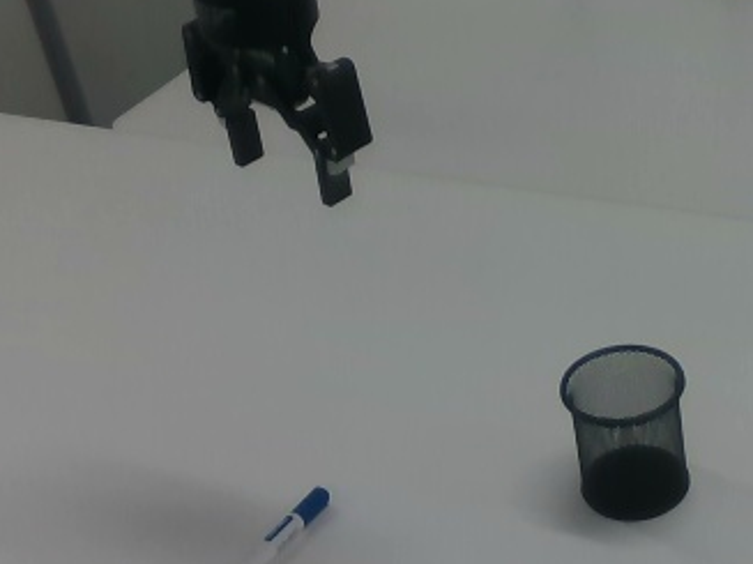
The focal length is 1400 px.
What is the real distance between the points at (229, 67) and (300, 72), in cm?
6.0
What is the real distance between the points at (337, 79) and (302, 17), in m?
0.045
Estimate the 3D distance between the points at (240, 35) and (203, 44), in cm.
8.9
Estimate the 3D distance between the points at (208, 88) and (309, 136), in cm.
10.7
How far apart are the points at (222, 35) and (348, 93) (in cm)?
8.4
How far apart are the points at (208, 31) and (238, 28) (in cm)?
2.5
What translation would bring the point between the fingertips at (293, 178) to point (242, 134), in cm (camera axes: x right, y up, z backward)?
-3.7, 3.1, -1.1
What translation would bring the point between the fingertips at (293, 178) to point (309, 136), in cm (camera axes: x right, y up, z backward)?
2.1, 2.3, 6.3
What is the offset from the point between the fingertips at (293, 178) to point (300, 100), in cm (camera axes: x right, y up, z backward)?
1.4, 4.7, 5.6
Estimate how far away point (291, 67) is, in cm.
87.5
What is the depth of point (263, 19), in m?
0.852
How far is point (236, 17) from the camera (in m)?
0.850
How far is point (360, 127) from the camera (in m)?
0.887
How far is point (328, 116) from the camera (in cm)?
86.9
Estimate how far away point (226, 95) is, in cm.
92.9
